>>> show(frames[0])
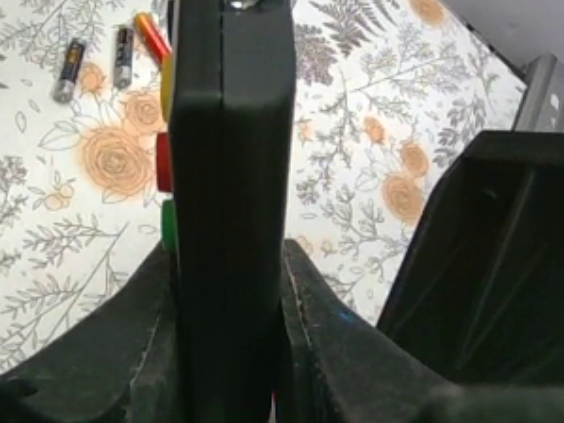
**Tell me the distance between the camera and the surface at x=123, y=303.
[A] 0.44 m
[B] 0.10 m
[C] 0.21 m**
[B]

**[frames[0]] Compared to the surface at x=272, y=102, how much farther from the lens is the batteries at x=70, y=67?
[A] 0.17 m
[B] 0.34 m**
[B]

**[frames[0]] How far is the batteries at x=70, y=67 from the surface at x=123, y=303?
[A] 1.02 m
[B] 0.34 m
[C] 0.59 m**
[B]

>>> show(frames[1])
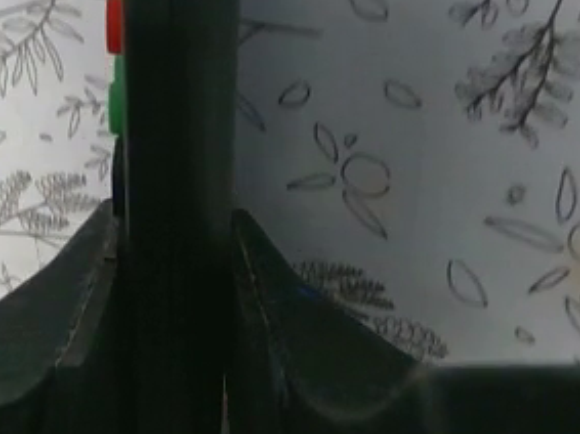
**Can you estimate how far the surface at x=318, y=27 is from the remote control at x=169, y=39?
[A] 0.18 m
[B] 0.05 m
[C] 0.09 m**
[B]

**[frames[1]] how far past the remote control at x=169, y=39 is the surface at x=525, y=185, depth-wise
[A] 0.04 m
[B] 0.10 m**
[A]

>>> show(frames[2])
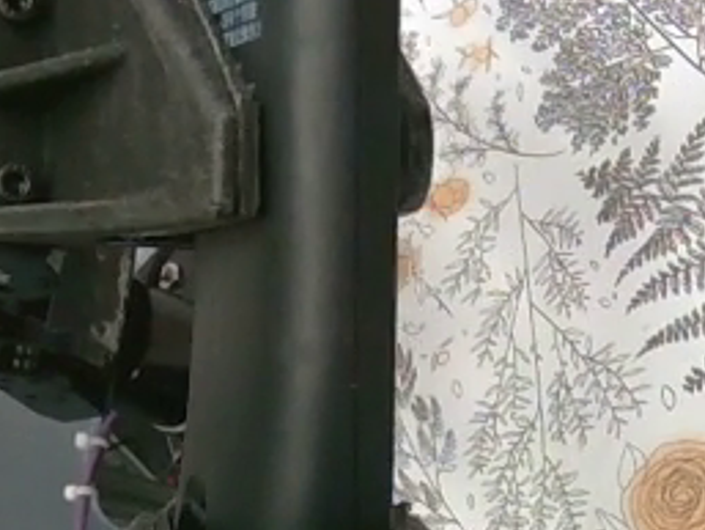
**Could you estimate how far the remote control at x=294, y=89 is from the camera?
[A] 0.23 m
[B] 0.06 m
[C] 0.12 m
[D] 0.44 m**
[C]

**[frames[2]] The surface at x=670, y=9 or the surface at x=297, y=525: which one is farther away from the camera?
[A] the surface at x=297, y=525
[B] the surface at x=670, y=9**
[B]

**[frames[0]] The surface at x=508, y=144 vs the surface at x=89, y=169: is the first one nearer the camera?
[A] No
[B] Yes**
[B]

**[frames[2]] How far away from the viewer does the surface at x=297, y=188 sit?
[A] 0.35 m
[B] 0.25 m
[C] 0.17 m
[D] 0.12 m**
[D]

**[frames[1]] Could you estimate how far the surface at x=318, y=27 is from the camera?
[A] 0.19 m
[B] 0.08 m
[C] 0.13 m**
[C]

